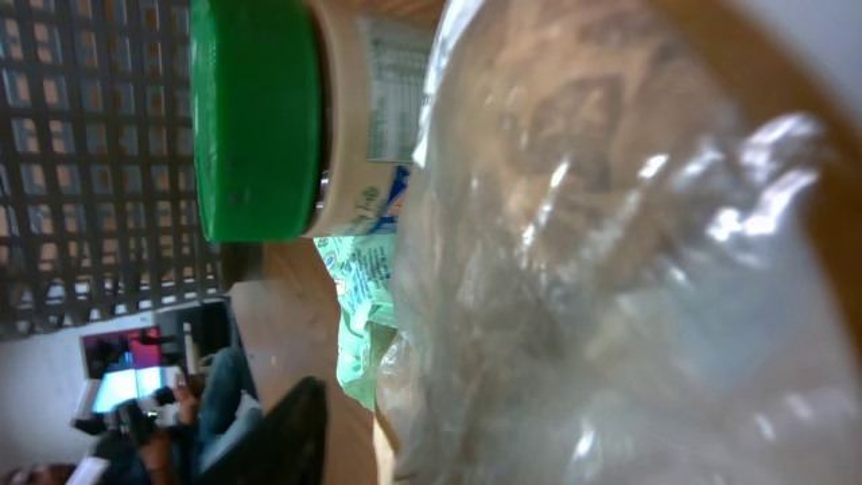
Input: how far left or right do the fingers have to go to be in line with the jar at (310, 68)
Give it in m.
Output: Left by 0.028 m
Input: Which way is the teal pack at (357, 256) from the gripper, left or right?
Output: Left
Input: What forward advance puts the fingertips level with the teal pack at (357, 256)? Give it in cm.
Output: 8.0 cm
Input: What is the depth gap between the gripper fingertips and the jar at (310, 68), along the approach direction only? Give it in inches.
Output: 1.6 in
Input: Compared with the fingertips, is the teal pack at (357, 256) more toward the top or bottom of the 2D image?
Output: Top
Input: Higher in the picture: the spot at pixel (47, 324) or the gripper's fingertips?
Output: The spot at pixel (47, 324)
